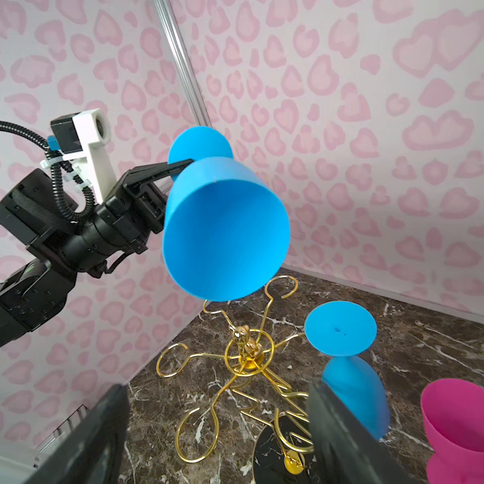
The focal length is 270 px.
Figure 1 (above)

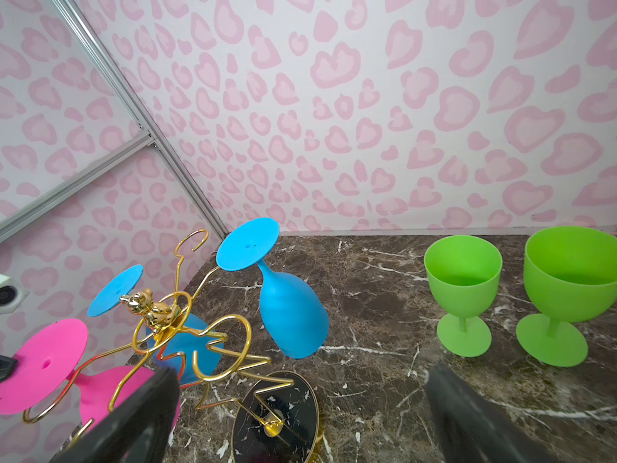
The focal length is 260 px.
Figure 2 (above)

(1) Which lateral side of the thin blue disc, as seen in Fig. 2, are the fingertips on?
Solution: right
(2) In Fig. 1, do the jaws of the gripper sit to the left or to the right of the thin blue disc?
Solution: left
